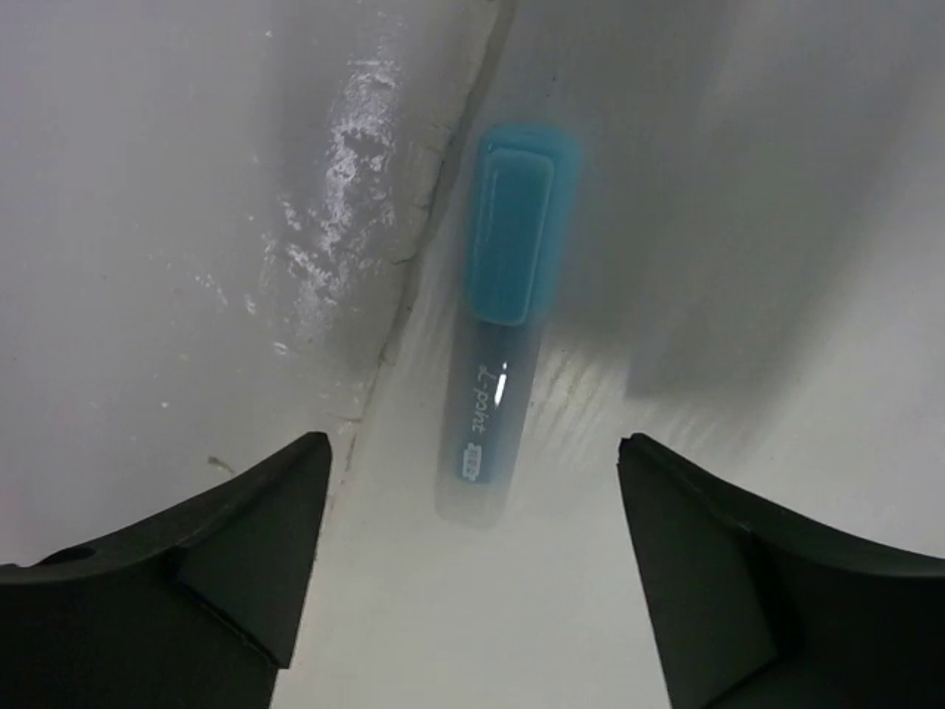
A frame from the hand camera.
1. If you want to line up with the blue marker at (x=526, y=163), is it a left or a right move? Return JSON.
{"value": "right"}
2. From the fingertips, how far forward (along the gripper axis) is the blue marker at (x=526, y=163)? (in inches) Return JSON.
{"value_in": 1.5}
